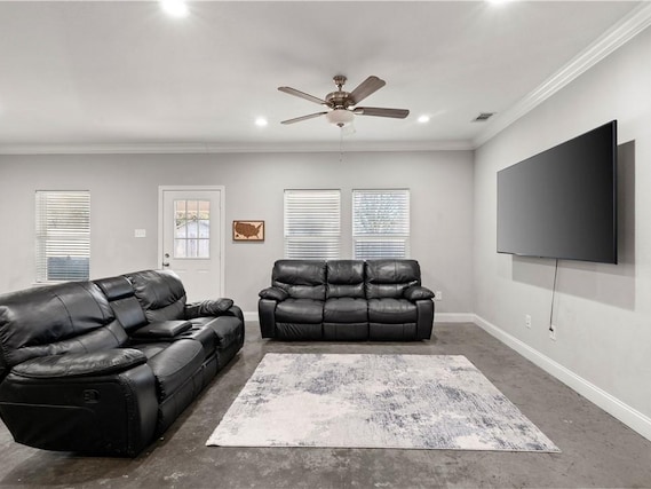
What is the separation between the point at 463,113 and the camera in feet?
13.2

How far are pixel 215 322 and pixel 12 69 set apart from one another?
286 centimetres

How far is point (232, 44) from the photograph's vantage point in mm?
2609

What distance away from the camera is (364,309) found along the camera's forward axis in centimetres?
426

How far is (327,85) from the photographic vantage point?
327 centimetres

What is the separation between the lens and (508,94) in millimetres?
3462

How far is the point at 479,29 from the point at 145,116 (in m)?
3.76

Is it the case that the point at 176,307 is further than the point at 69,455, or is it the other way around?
the point at 176,307

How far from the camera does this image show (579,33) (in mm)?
2395

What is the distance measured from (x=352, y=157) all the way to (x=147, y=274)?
339 cm

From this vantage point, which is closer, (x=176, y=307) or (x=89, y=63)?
(x=89, y=63)

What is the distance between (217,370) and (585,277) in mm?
3341

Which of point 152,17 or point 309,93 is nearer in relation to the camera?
point 152,17

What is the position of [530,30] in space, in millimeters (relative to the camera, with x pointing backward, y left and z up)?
(-2372, -1489, 1553)

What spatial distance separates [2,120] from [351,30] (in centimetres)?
468

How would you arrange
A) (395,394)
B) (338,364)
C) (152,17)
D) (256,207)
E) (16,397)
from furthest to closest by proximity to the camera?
(256,207), (338,364), (395,394), (152,17), (16,397)

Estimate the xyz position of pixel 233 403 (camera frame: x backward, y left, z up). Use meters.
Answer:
(-2.64, 0.71, -1.24)

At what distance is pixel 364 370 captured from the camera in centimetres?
330

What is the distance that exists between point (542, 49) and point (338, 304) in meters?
3.32

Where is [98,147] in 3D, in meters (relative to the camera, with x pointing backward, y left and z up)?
(-5.48, 3.59, 1.55)

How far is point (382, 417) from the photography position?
94.4 inches

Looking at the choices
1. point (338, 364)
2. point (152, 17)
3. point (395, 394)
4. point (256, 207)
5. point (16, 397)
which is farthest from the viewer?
point (256, 207)

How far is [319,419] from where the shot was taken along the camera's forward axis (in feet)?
7.80
